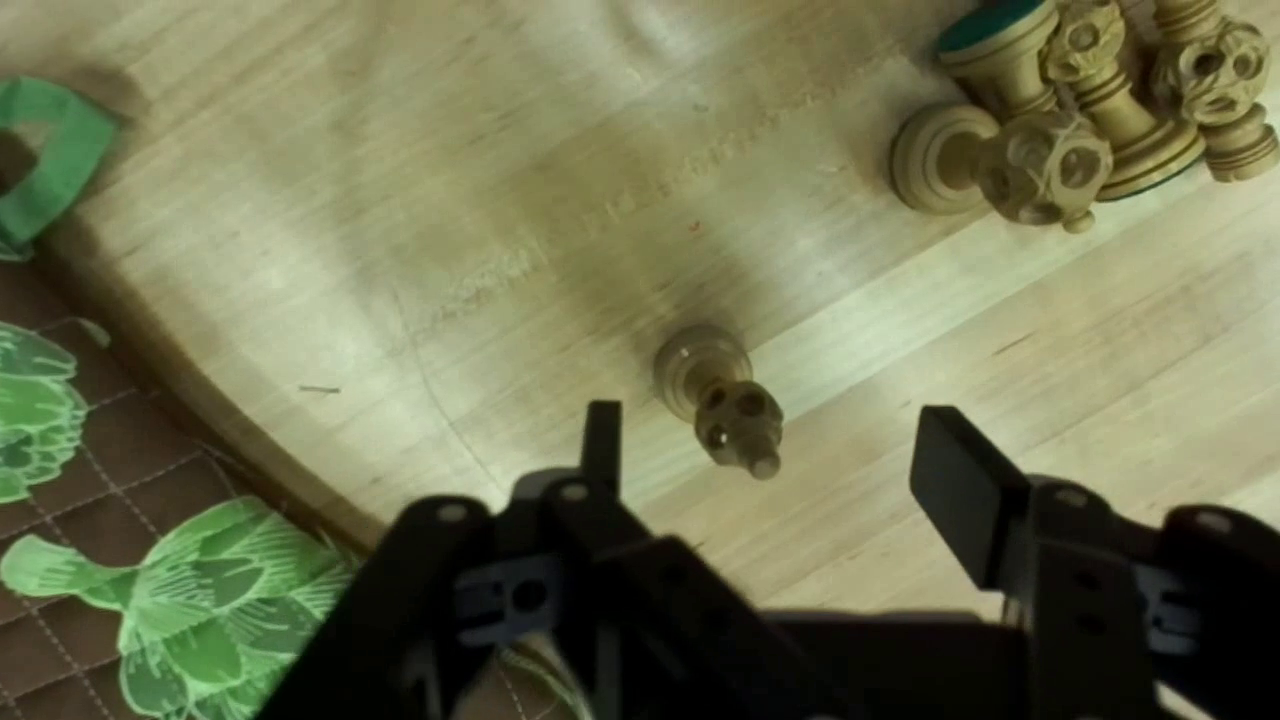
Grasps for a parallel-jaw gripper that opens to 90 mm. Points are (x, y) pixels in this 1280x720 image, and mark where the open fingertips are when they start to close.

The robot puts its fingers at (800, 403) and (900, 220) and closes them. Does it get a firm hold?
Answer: No

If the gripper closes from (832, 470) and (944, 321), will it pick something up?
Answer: No

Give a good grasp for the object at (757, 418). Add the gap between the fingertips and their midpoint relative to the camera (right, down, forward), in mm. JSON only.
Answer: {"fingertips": [[652, 441], [795, 356]], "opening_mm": 42, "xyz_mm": [21, 10, 188]}

